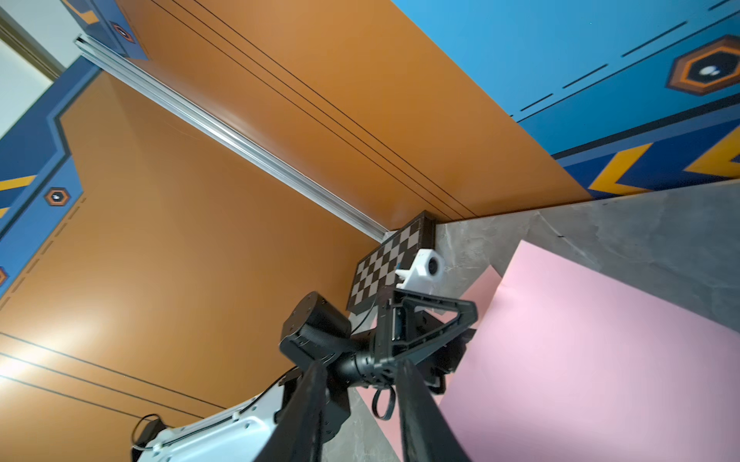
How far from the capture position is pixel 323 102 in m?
0.450

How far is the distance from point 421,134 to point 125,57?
787 millimetres

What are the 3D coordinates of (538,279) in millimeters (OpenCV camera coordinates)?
(142, 41, 208)

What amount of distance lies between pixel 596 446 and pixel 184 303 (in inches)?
32.68

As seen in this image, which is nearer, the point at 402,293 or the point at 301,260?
the point at 402,293

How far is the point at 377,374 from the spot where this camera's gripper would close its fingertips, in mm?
215

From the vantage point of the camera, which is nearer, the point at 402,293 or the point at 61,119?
the point at 402,293

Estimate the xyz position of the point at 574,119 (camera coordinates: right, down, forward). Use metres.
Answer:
(0.226, -0.106, 0.276)

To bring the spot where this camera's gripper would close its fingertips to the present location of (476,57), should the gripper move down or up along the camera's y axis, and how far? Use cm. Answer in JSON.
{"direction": "up", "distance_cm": 21.3}

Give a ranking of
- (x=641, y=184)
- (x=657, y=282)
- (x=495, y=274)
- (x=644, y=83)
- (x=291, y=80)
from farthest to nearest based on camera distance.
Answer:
(x=291, y=80), (x=495, y=274), (x=641, y=184), (x=657, y=282), (x=644, y=83)

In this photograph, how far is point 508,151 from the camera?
35.5cm

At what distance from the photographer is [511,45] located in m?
0.244

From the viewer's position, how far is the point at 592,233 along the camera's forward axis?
31.4 centimetres

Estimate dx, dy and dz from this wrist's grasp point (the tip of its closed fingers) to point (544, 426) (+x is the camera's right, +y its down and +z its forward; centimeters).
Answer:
(11.5, 6.8, 6.8)

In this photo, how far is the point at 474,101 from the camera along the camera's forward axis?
0.315 metres

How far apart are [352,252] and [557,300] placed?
2.374 feet

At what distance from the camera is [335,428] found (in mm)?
310

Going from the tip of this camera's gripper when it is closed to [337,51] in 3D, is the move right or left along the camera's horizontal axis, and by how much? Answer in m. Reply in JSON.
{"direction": "left", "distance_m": 0.033}

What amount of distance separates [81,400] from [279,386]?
642 mm

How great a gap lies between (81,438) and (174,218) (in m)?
0.516

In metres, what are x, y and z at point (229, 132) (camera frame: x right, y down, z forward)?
(-0.385, -0.251, 0.751)

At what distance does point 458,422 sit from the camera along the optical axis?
0.198m

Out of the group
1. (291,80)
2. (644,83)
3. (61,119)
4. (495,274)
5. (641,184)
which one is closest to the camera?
(644,83)

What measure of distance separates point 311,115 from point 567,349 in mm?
491

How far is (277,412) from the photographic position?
311mm

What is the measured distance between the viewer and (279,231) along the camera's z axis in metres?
0.809
